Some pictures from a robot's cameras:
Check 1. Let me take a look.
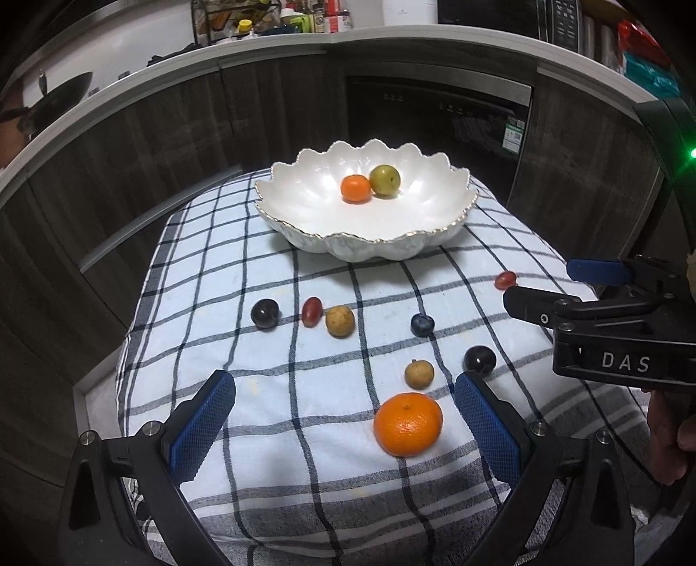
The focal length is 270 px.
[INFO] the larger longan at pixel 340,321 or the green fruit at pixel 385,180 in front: The larger longan.
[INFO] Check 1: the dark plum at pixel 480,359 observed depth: 18.9 cm.
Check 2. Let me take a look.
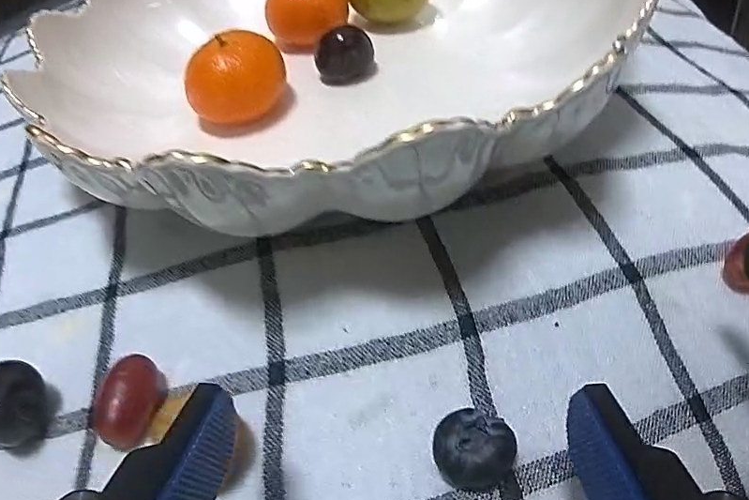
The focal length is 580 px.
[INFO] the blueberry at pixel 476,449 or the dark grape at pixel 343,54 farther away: The dark grape.
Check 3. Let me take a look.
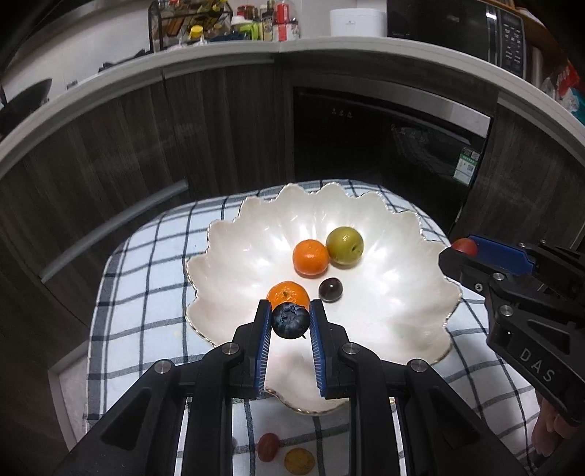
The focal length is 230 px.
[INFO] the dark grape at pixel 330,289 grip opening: 2.7 cm.
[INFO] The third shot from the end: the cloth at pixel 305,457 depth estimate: 16.5 cm.
